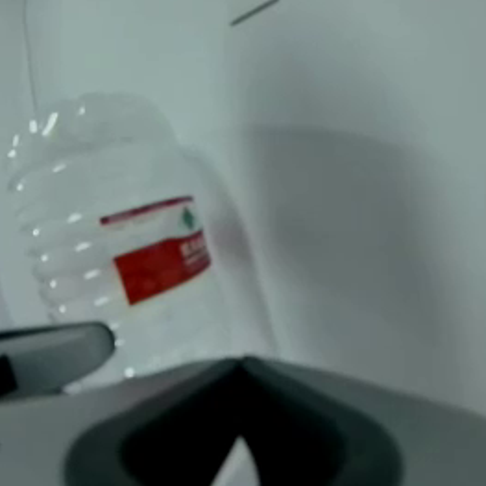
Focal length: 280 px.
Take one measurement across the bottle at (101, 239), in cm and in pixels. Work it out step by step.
Actual size ≈ 20.6 cm
Edges: (30, 259), (198, 214)
Size in the image = √((198 − 30)² + (259 − 214)²) = 174 px
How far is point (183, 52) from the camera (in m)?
0.430
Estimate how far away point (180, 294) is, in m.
0.330
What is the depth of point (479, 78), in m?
0.218
